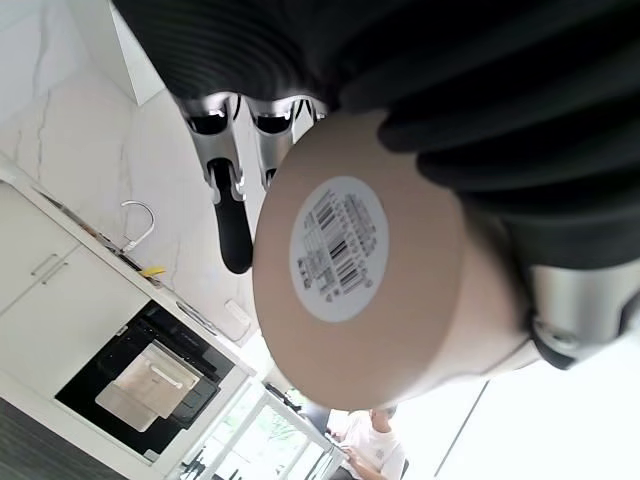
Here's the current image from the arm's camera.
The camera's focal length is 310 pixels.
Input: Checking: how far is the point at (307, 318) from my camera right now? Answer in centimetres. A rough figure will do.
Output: 9 cm
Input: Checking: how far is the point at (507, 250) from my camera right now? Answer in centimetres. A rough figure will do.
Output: 7 cm
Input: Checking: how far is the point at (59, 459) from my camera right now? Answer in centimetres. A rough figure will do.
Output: 130 cm
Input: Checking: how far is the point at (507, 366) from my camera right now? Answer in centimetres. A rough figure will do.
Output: 8 cm
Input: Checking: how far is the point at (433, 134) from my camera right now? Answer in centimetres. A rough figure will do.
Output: 6 cm
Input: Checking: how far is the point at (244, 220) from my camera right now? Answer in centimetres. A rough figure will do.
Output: 13 cm
